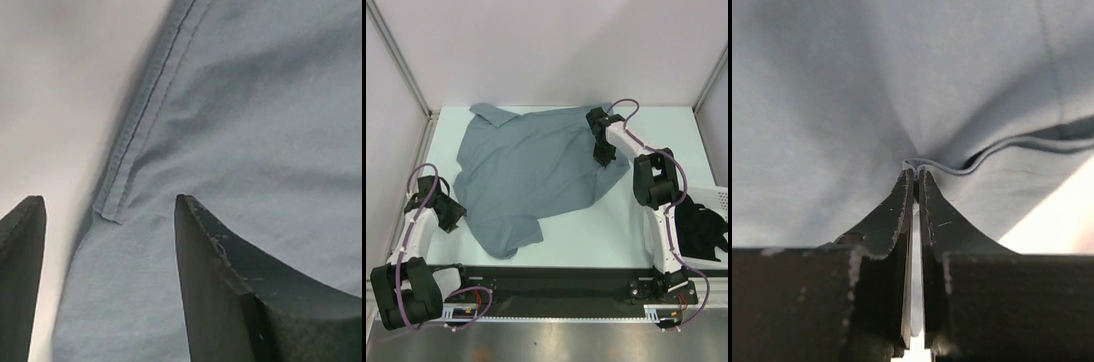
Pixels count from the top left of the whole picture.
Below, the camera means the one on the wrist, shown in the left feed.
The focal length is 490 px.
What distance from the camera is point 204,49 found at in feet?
0.56

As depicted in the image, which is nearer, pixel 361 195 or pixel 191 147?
pixel 191 147

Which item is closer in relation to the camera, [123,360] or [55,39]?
[55,39]

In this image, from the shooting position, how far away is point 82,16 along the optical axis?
0.15m

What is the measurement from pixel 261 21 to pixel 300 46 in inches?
0.83

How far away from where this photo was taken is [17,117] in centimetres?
16.1

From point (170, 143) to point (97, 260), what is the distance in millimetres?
64

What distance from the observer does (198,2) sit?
0.524 ft

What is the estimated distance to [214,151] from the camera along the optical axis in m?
0.20

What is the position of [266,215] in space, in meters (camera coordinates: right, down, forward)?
(0.039, 0.016, 0.230)

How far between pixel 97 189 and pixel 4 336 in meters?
0.10

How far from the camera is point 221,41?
171mm

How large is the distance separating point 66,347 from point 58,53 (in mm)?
149

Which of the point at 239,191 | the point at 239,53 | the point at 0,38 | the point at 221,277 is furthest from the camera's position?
the point at 239,191

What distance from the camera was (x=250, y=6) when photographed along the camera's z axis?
16.7 cm

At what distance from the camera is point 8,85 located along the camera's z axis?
153 millimetres

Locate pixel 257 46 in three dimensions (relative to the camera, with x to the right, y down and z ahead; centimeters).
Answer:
(2.7, -5.0, 17.7)

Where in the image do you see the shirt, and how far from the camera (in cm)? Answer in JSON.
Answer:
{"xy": [308, 84], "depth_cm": 19.6}
